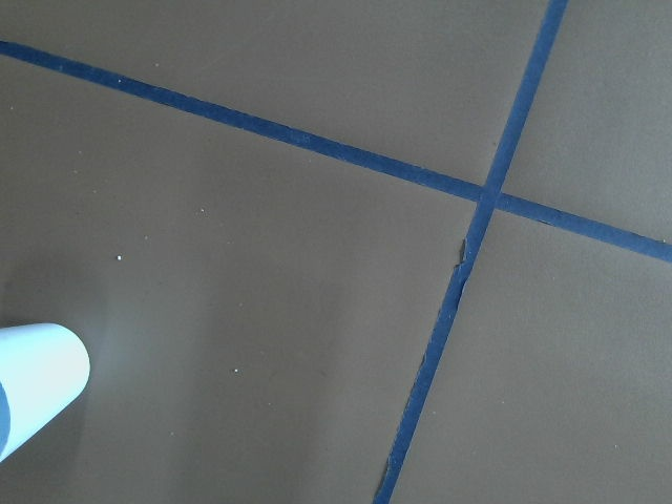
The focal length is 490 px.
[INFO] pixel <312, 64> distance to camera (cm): 30.0
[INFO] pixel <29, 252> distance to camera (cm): 32.9
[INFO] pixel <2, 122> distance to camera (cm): 32.4
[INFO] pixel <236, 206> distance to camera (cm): 31.1
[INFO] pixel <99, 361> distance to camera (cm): 33.0
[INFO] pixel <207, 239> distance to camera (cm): 31.5
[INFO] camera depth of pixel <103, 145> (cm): 31.8
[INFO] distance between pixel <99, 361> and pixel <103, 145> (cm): 14.5
